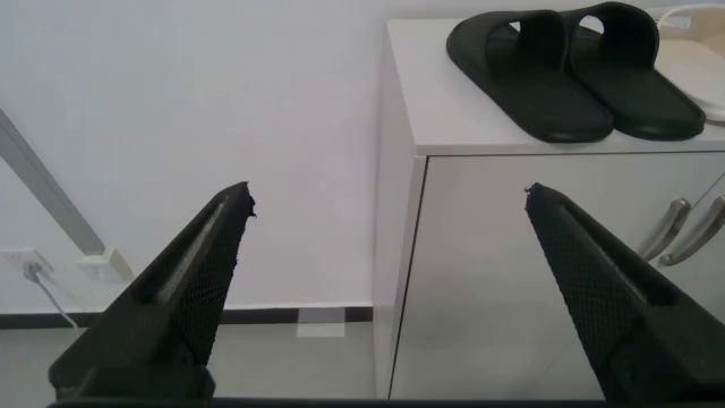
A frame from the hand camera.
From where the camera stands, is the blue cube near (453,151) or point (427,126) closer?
blue cube not visible
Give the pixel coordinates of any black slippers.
(578,68)
